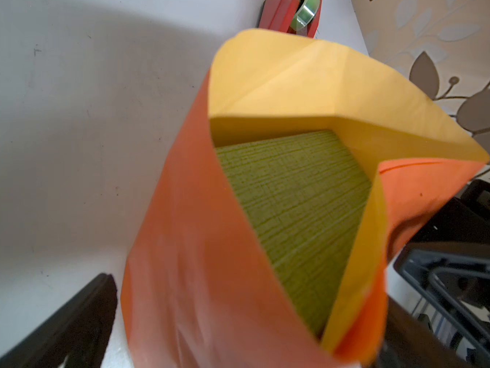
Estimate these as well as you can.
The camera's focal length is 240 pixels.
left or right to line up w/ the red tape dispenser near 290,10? right
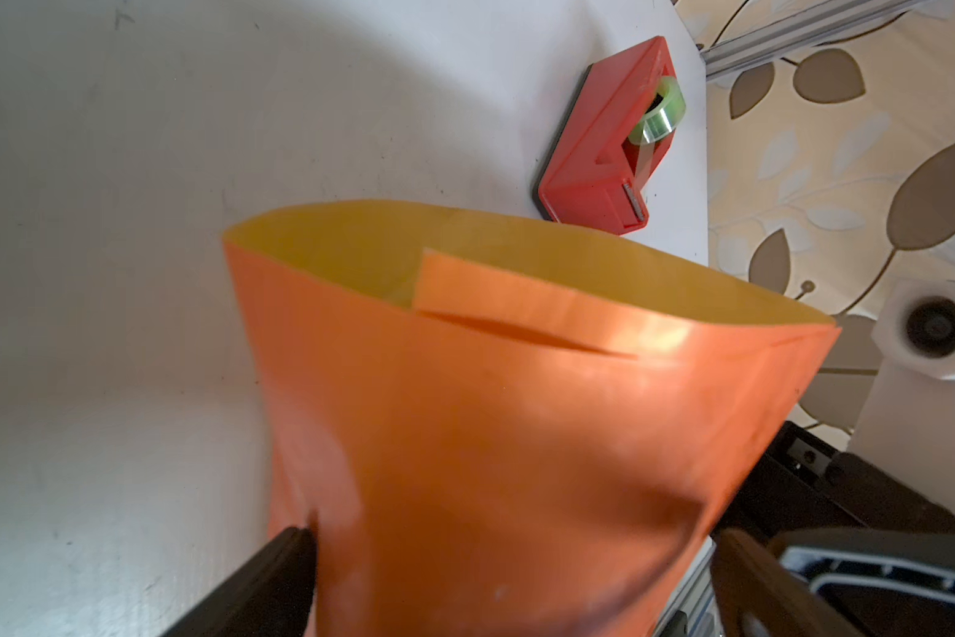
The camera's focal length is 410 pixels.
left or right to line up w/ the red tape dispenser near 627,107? right
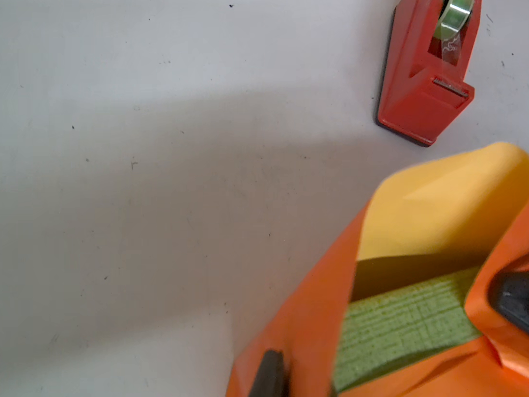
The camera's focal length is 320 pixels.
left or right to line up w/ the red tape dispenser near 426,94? right
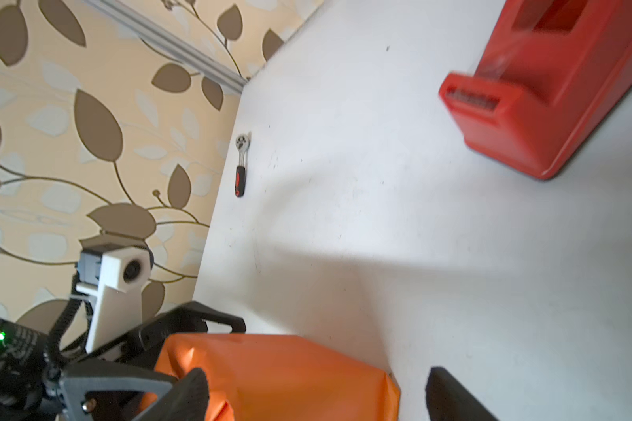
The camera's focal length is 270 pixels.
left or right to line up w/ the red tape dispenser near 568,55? right
